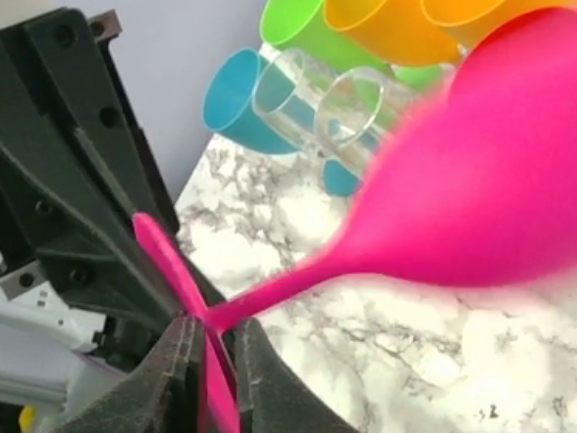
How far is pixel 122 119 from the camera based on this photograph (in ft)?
0.694

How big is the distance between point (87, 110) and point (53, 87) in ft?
0.047

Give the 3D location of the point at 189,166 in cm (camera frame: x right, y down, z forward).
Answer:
(-15.6, -7.8, 94.7)

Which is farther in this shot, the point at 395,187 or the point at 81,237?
the point at 81,237

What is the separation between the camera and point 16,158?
19.5 cm

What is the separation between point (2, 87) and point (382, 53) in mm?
336

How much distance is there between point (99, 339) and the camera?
23.90 inches

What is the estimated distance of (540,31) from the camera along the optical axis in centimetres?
33.3

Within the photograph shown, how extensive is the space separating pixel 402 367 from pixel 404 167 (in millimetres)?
358

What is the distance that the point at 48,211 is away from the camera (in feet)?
0.715

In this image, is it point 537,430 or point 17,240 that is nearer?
point 17,240

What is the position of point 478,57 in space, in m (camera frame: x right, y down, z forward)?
(0.106, -0.088, 0.352)

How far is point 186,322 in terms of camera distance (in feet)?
0.480

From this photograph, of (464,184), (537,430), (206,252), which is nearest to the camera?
(464,184)

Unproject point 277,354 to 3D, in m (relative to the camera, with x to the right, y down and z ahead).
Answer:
(-0.002, 0.025, 0.108)

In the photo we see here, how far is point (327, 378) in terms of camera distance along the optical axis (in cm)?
56.5

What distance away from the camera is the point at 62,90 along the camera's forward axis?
0.670 feet

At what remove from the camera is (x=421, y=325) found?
51.1 centimetres

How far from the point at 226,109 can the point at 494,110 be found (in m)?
0.427

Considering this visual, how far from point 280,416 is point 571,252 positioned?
12.5 centimetres

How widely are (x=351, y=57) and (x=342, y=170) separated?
5.74 inches

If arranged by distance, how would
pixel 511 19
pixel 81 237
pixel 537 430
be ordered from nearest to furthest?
pixel 81 237 → pixel 511 19 → pixel 537 430

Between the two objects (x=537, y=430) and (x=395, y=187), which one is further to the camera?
(x=537, y=430)
